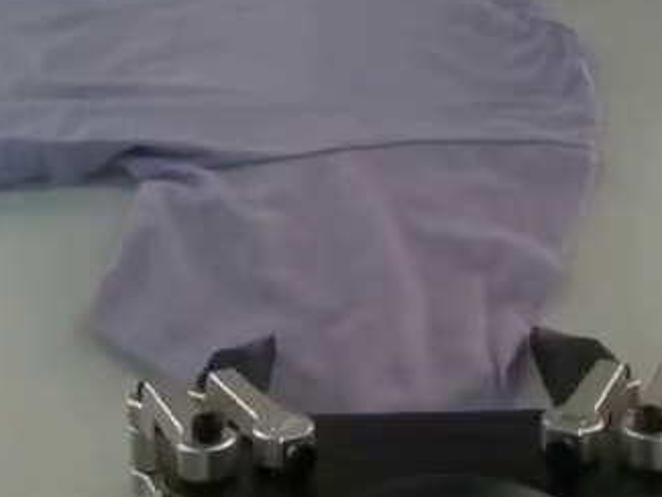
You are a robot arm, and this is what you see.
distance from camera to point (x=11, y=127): 350 mm
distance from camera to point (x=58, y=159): 317 mm
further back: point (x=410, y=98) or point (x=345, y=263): point (x=410, y=98)
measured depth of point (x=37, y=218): 298 mm
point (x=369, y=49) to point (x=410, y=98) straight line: 60 mm
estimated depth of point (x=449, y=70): 372 mm
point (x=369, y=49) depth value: 394 mm
